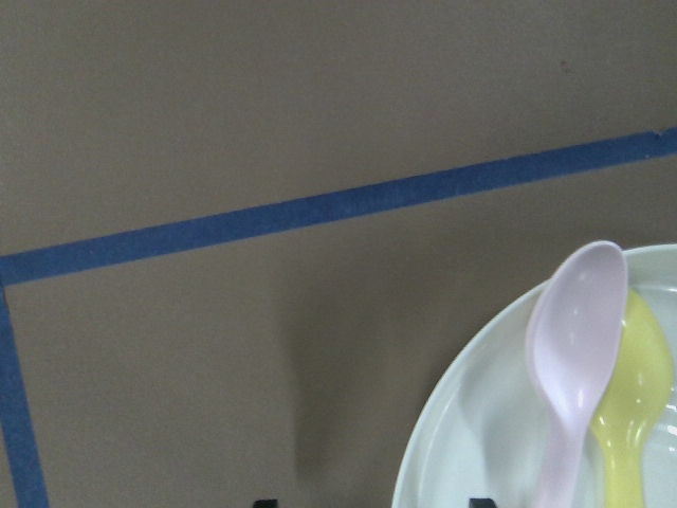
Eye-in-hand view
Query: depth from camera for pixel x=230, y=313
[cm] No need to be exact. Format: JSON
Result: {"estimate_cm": 17}
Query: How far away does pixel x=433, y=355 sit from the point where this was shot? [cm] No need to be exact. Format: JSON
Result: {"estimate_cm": 17}
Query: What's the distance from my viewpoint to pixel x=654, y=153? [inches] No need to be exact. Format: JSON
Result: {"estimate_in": 7}
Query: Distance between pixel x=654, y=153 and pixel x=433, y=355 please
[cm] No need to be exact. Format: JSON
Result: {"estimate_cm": 11}
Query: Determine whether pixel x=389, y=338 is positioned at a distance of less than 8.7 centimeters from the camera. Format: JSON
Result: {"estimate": false}
